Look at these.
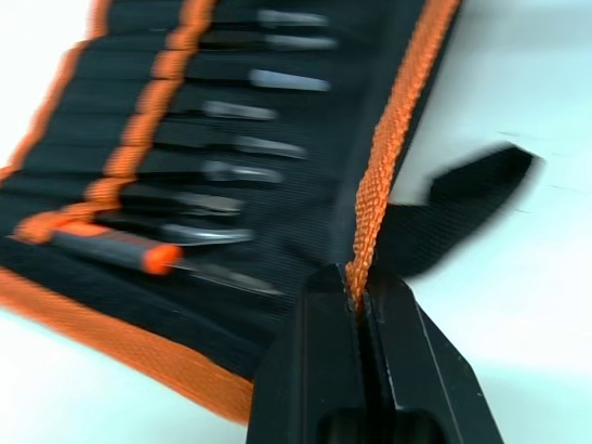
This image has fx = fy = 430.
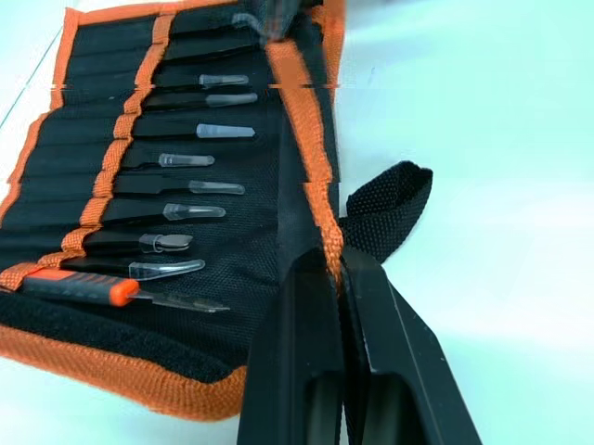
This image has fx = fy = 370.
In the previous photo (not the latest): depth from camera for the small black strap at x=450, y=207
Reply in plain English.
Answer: Somewhere near 11.0 cm.
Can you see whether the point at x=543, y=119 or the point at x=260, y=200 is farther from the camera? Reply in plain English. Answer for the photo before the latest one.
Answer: I think the point at x=260, y=200.
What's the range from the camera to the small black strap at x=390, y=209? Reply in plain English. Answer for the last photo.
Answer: 11.7 cm.
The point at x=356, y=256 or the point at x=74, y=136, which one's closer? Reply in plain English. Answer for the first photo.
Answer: The nearer one is the point at x=356, y=256.
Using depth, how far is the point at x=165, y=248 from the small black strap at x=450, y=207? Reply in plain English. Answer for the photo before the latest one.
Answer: That's roughly 8.3 cm.
